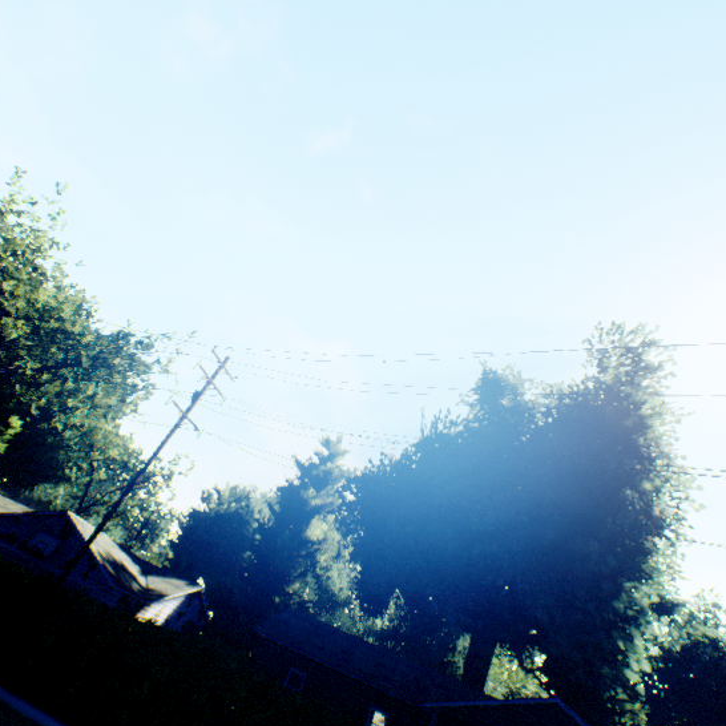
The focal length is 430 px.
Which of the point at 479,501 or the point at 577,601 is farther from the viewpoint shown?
the point at 479,501

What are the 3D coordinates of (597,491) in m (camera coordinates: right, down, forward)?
(15.10, 8.26, 27.17)

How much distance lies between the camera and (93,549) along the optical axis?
2515 centimetres

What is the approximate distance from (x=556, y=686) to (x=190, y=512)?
47.7 metres

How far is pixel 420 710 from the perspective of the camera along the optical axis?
24.1 m

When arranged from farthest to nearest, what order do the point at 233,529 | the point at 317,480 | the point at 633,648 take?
the point at 233,529 → the point at 317,480 → the point at 633,648

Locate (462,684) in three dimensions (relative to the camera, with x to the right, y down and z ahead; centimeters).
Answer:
(656, 2110, 2847)

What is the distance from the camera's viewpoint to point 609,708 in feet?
101

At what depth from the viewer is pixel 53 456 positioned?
229ft

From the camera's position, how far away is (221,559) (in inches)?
2136

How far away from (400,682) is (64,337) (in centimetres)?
4515

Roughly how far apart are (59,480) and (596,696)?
253 ft

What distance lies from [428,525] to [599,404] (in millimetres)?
16082

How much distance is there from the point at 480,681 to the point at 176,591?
22.5 m

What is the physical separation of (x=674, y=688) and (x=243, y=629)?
43304mm

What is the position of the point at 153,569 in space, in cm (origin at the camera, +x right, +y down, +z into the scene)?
(-1580, 1570, 3322)

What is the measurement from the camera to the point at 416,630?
3440cm

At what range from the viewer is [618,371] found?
3015 cm

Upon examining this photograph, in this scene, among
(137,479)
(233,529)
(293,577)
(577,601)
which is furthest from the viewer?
(233,529)

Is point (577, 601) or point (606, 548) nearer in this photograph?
point (577, 601)

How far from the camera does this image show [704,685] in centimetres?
4250

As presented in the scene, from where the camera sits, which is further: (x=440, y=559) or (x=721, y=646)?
(x=721, y=646)

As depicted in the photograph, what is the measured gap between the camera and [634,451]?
82.3ft
